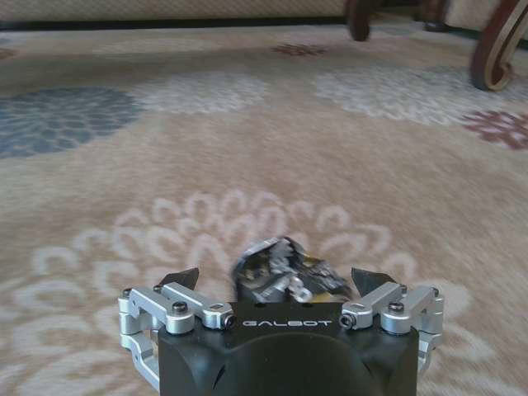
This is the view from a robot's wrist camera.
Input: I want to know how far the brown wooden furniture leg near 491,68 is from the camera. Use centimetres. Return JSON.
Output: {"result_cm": 76.2}
